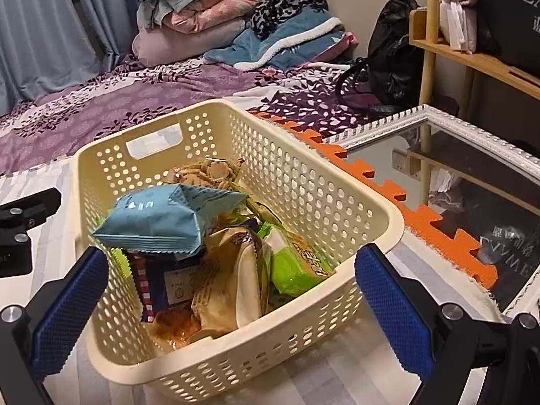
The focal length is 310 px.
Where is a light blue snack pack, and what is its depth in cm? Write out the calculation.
Location: (172, 219)
Edge pixels: (163, 252), (174, 184)
Span in pixels = √((174 - 163)² + (252 - 184)²) = 69 px
Real span ≈ 4.0 cm
Depth = focal length · real span / span in pixels = 310 · 4.0 / 69 = 18.0 cm
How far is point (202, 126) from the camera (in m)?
0.382
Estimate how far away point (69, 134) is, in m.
0.913
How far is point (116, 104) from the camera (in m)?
1.071
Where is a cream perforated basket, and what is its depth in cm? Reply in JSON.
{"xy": [326, 205], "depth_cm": 23.3}
